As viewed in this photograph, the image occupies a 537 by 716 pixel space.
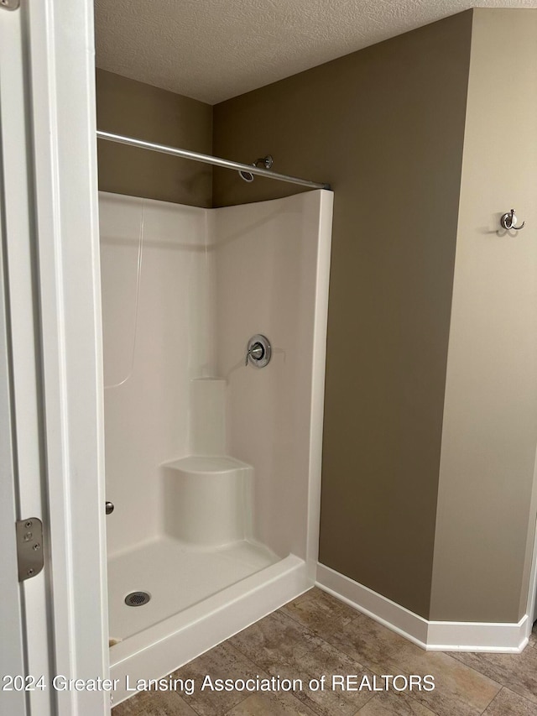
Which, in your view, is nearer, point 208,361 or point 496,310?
point 496,310

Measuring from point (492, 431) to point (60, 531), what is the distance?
1611mm

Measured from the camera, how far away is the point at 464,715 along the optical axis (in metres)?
1.67

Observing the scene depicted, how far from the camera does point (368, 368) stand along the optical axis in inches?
84.0

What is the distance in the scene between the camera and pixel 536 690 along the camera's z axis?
5.81ft

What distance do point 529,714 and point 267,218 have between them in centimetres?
217

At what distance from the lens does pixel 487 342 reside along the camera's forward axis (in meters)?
1.87

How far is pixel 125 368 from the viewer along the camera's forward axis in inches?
98.6

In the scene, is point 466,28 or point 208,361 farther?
point 208,361

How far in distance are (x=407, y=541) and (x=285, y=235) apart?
4.65ft

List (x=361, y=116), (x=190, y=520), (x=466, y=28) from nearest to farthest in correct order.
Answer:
(x=466, y=28)
(x=361, y=116)
(x=190, y=520)

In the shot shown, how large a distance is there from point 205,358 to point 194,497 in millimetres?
745

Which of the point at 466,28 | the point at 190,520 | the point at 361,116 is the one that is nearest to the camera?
the point at 466,28

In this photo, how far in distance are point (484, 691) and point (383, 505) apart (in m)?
0.70

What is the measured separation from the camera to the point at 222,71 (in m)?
2.30

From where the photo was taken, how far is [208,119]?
9.07ft

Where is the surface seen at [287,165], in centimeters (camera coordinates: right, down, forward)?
(9, -91, 240)

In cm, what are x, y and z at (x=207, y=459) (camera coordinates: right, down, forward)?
(-33, 54, 273)

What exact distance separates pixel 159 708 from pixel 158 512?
1.07 meters

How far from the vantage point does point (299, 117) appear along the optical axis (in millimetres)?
2318

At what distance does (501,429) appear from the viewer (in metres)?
1.92

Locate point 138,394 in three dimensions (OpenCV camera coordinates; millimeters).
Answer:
(-656, 186, 2559)

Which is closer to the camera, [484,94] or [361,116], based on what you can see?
[484,94]
